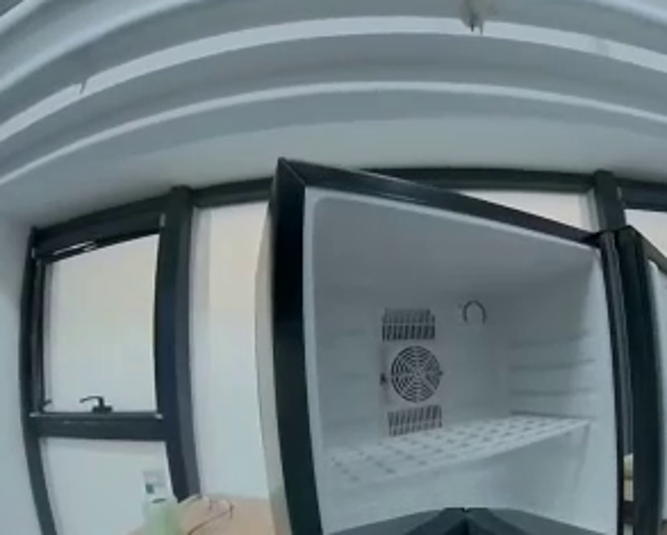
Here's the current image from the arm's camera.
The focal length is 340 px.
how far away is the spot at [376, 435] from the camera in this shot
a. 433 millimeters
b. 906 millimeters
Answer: a
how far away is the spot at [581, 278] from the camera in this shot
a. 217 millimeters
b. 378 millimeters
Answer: b
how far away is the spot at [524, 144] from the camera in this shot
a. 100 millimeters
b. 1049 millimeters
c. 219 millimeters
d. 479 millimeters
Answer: b
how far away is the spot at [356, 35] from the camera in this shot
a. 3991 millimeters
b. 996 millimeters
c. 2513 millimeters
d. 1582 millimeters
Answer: b
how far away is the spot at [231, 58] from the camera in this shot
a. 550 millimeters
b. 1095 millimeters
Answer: b
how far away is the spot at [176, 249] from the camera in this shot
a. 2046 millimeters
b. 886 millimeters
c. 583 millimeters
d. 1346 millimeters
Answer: d
